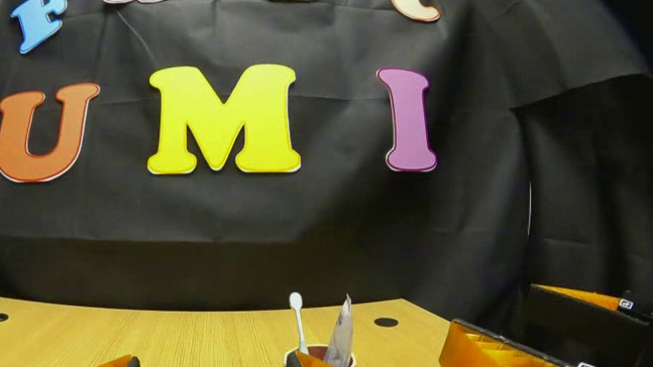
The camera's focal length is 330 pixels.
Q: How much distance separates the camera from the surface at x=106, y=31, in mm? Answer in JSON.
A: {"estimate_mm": 618}
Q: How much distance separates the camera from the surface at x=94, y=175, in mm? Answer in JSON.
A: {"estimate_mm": 553}
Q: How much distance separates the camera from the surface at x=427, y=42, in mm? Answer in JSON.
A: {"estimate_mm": 881}
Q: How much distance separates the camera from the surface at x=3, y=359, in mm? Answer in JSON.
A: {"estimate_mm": 200}
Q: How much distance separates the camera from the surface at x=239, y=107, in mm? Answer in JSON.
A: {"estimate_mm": 680}
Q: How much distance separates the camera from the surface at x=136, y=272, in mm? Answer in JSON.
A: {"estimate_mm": 547}
